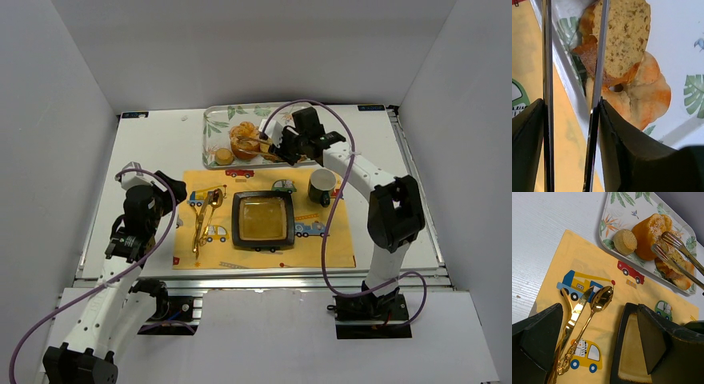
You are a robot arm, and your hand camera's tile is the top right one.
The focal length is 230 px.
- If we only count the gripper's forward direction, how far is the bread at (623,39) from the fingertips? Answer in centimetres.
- Along where the gripper points, the separation between its tips and the bread at (623,39) is 11.3 centimetres.
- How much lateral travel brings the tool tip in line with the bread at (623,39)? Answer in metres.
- The left-right offset of the bread at (623,39) with respect to the end effector is 0.051 metres to the right.
